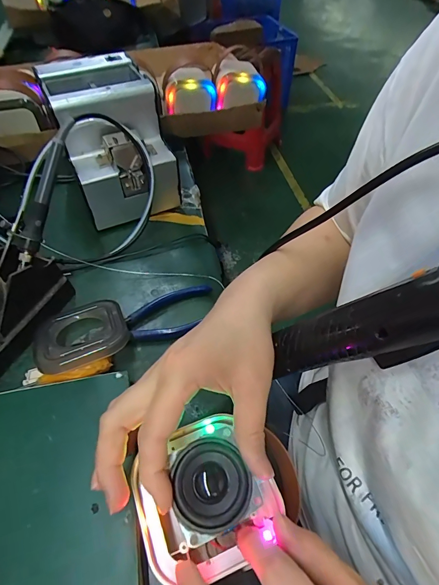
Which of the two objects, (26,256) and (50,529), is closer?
(50,529)

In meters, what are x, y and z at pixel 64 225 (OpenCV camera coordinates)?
(-0.213, -0.093, 0.478)

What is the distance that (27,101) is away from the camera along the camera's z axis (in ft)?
1.681

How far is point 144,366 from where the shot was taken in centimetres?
34.5

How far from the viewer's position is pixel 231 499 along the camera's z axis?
212 millimetres

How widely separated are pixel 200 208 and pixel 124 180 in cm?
11.8

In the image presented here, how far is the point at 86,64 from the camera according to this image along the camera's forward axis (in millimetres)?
441

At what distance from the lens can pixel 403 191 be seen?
22.3 cm

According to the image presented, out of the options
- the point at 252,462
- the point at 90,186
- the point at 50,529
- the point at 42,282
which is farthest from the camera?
the point at 90,186

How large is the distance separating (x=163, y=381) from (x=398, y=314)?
0.471 feet

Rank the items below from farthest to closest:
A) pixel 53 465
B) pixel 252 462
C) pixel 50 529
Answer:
1. pixel 53 465
2. pixel 50 529
3. pixel 252 462

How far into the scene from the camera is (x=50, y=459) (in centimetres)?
27.6

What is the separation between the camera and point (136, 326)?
0.374m

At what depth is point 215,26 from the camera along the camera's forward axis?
186.9 cm

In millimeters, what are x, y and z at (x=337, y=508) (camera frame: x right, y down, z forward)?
(109, 201, 322)

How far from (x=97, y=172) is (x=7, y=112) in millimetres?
226

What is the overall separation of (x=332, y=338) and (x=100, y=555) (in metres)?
0.212

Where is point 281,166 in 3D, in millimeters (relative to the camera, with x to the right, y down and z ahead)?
(319, -644, 1777)

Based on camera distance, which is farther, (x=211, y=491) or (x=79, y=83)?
(x=79, y=83)

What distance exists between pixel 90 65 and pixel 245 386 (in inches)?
17.88

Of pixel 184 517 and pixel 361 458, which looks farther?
pixel 361 458

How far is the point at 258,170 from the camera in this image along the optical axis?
173.1 cm

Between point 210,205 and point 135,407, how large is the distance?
139.4cm
